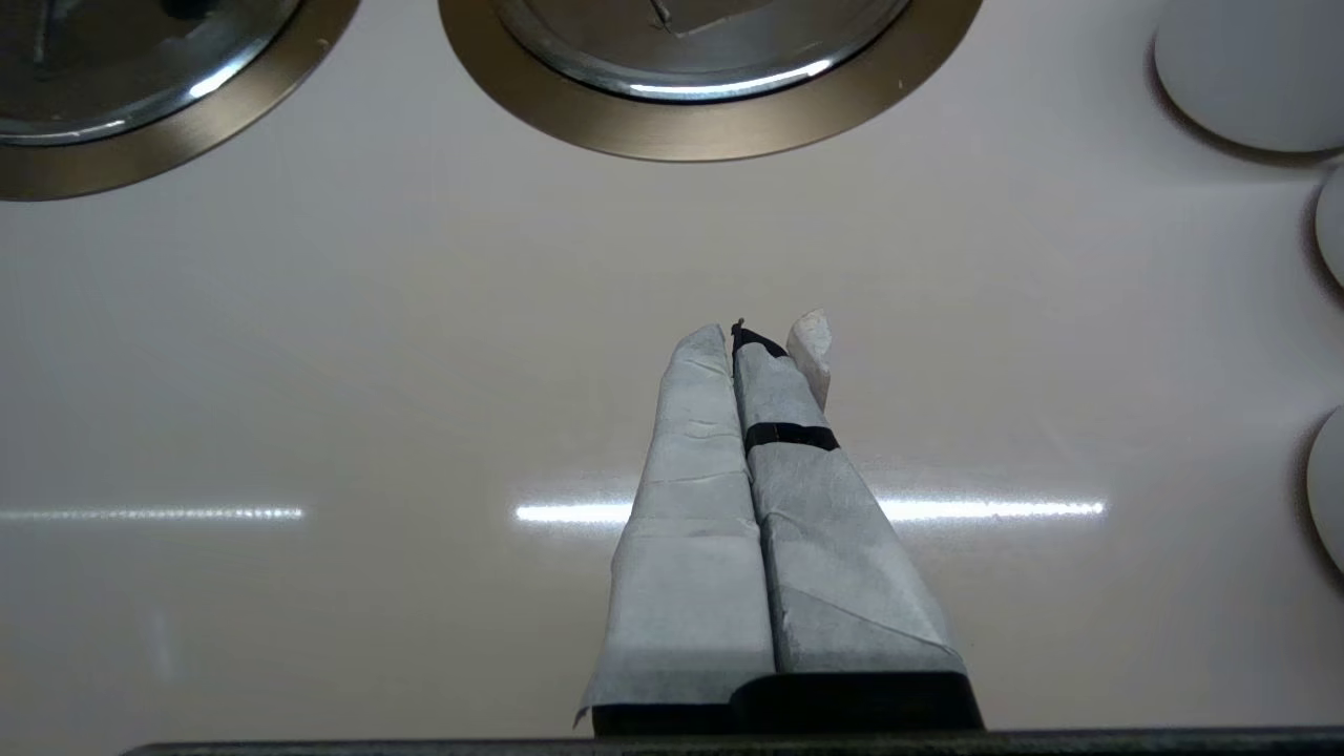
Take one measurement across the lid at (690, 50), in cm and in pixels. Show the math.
True size ~ 16.6 cm
Opposite edges: (529, 50), (858, 50)
Size in pixels = 858 - 529 = 329 px
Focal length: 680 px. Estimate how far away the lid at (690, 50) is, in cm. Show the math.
Distance = focal length * true size / size in pixels = 680 * 16.6 / 329 = 34.3 cm
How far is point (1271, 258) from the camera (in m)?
0.278
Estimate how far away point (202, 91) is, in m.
0.361
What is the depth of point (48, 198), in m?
0.354
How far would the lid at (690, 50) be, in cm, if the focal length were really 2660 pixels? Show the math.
Distance = focal length * true size / size in pixels = 2660 * 16.6 / 329 = 134.2 cm
